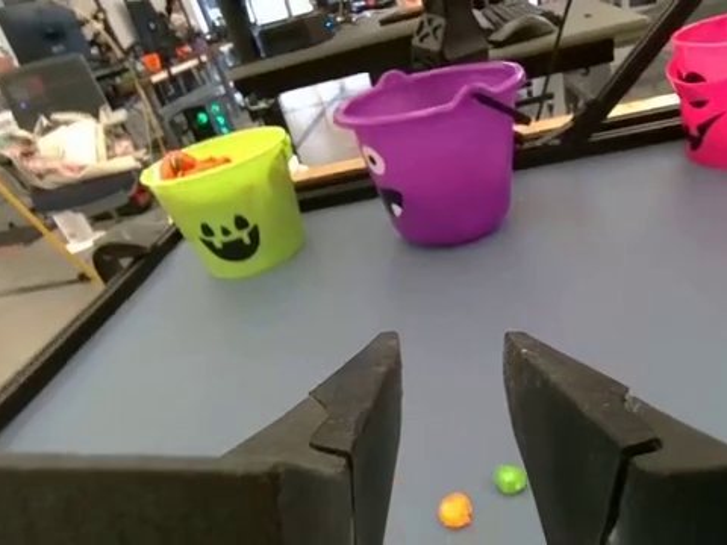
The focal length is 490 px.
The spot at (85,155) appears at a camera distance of 2.72 meters.
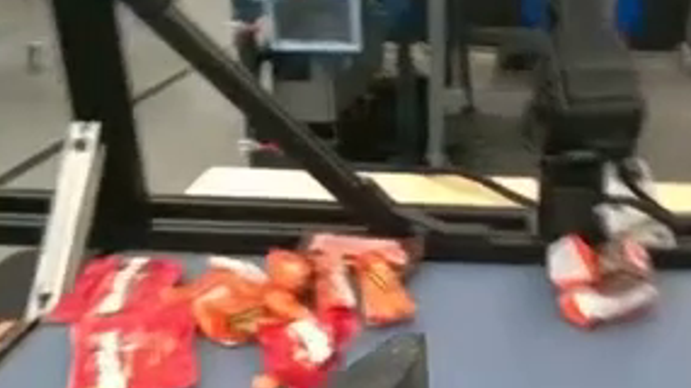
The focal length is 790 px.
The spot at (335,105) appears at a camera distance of 2.82 meters.
